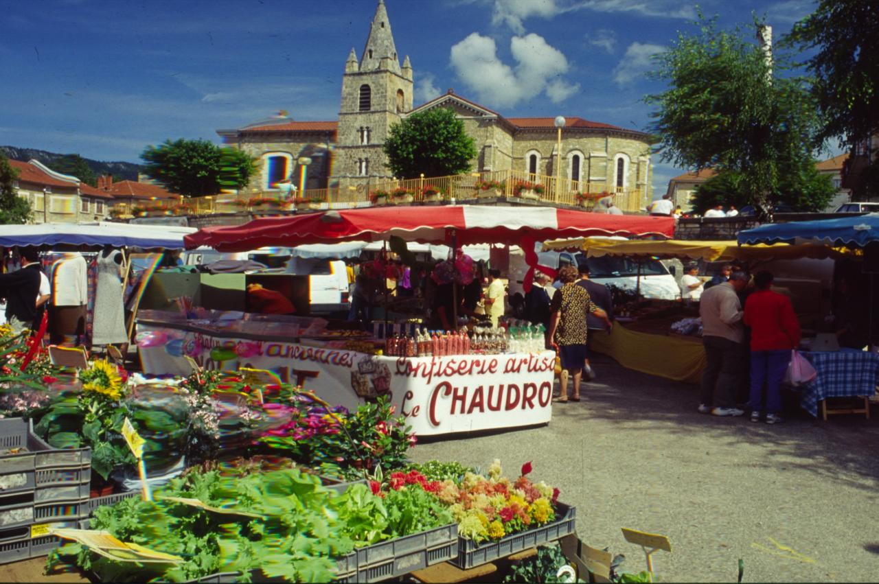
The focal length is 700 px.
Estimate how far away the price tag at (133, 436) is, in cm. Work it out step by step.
Edges: (123, 422), (143, 454)
Physical size ≈ 19.1 cm
Size in the image = √((143 − 123)² + (454 − 422)²) = 38 px
Distance from the camera = focal length × physical size / size in the image = 700 × 19.1 / 38 = 351.8 cm
